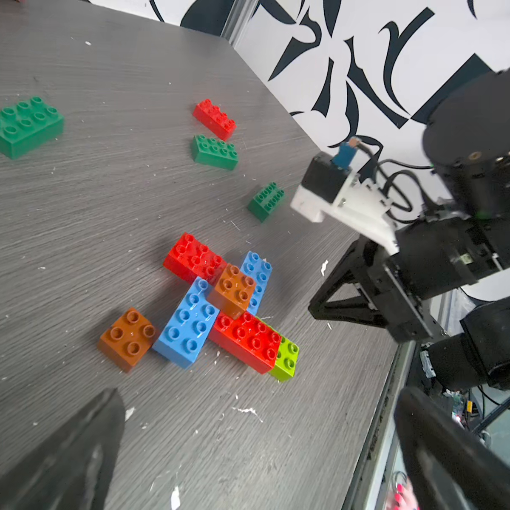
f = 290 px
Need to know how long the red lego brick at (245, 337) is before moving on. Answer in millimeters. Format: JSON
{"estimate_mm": 61}
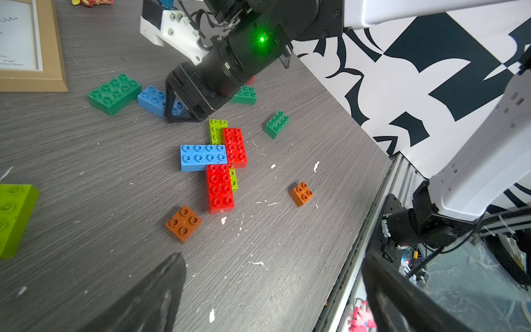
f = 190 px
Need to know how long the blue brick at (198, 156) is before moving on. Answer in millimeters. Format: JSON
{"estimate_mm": 64}
